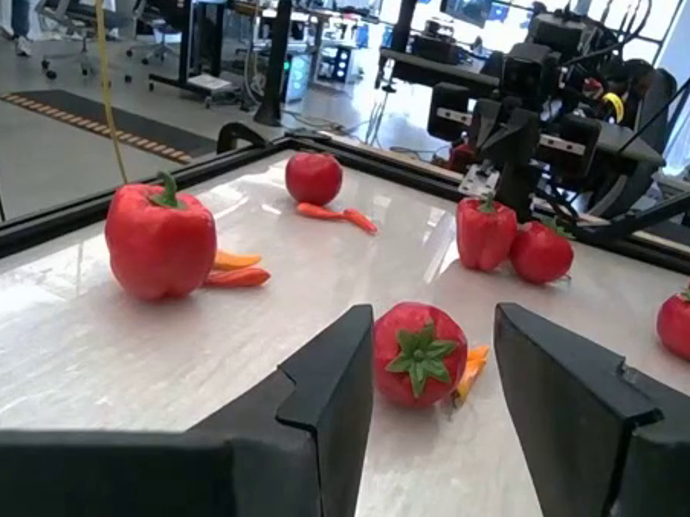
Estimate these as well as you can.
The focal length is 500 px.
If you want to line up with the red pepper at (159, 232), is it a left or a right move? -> The answer is left.
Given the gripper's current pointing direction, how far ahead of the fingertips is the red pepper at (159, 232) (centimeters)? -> Something like 21.8 cm.
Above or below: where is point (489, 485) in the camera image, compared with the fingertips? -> Point (489, 485) appears below the fingertips in the camera image.
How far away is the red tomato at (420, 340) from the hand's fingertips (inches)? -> About 7.6 in straight-line.
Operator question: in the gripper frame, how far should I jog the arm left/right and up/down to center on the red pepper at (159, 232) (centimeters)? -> Shift 16.3 cm to the left and 4.8 cm down.
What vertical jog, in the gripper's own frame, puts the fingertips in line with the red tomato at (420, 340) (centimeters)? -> For the arm to point straight at the red tomato at (420, 340), its up/down shift in the end effector's frame is 10.0 cm down.
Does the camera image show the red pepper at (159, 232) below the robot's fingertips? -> No.
